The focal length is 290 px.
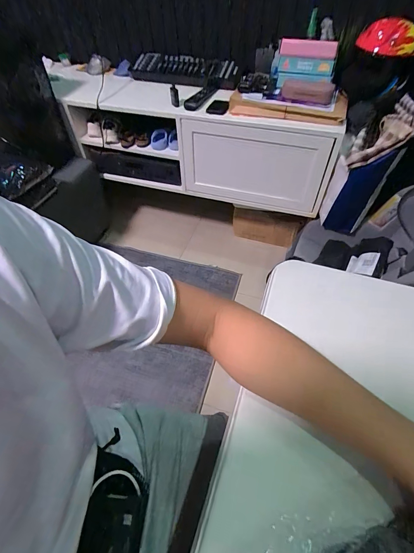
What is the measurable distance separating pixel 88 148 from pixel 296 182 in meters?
0.920

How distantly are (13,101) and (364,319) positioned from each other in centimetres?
150.0

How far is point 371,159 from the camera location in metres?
0.917

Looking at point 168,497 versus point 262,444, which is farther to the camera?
point 168,497

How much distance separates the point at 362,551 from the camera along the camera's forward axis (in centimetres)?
24.0

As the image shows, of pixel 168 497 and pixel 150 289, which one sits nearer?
pixel 150 289

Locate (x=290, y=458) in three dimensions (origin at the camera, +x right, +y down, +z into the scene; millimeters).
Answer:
(87, 190, 304)

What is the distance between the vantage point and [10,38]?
40.02 inches

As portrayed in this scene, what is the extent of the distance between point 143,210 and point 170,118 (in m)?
0.705

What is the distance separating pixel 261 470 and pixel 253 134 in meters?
1.007

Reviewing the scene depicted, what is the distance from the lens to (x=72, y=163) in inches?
54.11

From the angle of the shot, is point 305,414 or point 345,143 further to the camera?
point 345,143

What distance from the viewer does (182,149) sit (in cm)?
116.5

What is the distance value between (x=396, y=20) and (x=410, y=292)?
94.0 centimetres

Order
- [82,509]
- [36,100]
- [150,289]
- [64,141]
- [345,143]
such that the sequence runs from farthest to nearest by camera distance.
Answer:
[64,141], [36,100], [345,143], [82,509], [150,289]

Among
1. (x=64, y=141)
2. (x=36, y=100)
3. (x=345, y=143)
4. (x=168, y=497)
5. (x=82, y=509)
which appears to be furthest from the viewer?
(x=64, y=141)

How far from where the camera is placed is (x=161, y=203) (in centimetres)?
167.8

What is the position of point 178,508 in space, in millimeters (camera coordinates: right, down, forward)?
(-42, 340, 427)

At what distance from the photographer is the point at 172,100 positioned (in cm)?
106.1

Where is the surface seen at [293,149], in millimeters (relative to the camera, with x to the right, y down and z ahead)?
(304, -445, 1022)

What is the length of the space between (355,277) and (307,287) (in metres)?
0.071

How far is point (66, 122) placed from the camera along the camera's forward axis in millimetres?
1241

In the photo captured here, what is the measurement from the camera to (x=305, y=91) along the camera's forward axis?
97.8 cm
